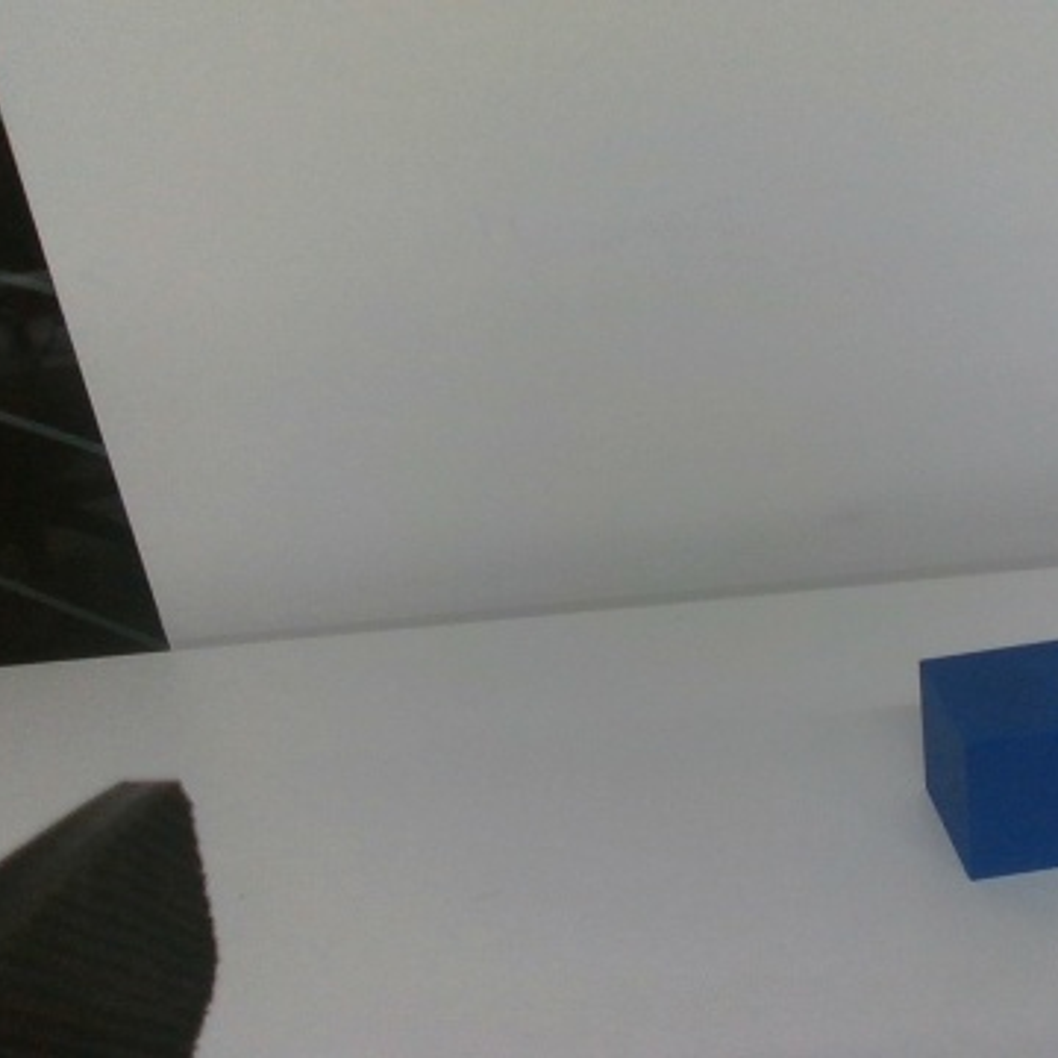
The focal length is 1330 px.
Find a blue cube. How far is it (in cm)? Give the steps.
Pixel: (1027, 718)
Edge pixels: (1013, 647), (1046, 868)
Apparent size = sqrt((1046 - 1013)^2 + (868 - 647)^2) = 223 px
Actual size ≈ 6.9 cm
Distance = focal length * actual size / apparent size = 1330 * 6.9 / 223 = 41.2 cm
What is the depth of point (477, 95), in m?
0.540
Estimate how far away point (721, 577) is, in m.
0.625
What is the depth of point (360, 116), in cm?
54.2
